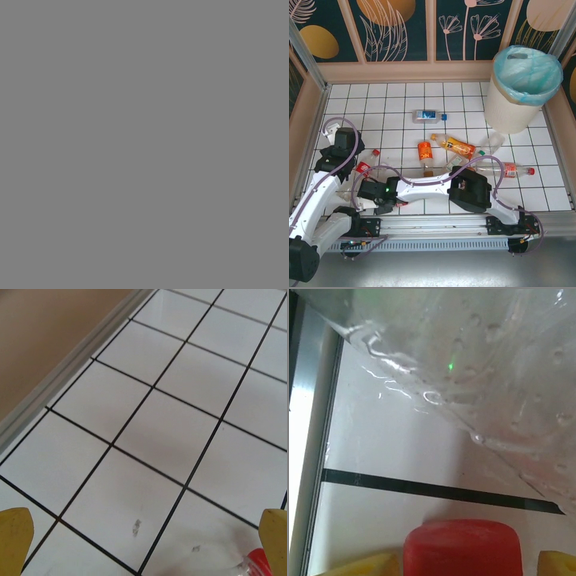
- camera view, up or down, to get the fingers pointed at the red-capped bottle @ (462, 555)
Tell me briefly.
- Go up to aim at the red-capped bottle @ (462, 555).
